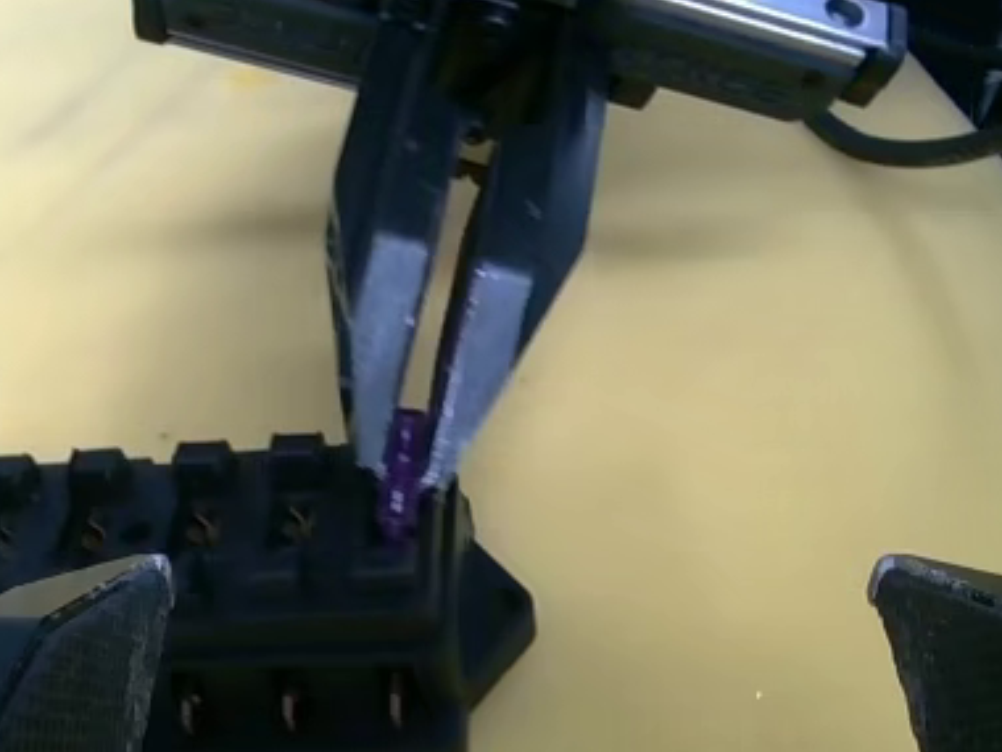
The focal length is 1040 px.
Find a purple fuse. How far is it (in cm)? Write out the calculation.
Pixel: (410, 436)
Opposite edges: (393, 542), (410, 409)
Span in the image = √((410 − 393)² + (542 − 409)²) = 134 px
Real span ≈ 1.9 cm
Distance = focal length × real span ÷ span in the image = 1040 × 1.9 ÷ 134 = 14.7 cm
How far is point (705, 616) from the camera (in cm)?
15.6
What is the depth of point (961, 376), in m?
0.186
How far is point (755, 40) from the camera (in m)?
0.161
